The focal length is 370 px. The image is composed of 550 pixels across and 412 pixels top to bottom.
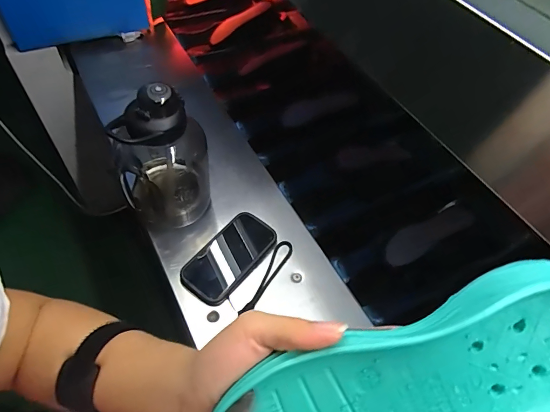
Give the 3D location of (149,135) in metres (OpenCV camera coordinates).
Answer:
(-0.153, -0.085, 0.453)

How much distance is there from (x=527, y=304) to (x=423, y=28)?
53.0 centimetres

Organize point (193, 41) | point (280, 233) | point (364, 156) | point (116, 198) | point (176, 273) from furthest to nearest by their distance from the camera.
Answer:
1. point (116, 198)
2. point (193, 41)
3. point (364, 156)
4. point (280, 233)
5. point (176, 273)

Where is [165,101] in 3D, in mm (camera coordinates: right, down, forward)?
(-136, -131, 466)

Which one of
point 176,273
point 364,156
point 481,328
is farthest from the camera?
point 364,156

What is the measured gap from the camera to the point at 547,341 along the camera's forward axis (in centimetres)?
19.2

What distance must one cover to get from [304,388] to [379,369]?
41mm

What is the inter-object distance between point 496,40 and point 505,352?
55.6 cm

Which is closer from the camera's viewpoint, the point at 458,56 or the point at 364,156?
the point at 458,56

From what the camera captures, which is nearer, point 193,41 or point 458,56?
point 458,56

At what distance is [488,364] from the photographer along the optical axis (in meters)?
0.19

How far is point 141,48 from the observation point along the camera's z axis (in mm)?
904

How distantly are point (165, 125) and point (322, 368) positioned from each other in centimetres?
36.3

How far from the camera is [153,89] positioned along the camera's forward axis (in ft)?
1.51

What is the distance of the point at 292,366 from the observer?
7.61 inches

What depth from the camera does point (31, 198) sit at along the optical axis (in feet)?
4.83

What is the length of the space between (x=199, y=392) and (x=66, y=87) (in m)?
0.95

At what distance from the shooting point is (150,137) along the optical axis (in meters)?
0.46

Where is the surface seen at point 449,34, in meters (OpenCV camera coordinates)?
(0.276, -0.272, 0.591)

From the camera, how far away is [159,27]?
963 millimetres

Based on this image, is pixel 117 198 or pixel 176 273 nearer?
pixel 176 273

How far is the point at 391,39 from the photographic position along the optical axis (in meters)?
0.61

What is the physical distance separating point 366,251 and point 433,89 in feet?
1.01
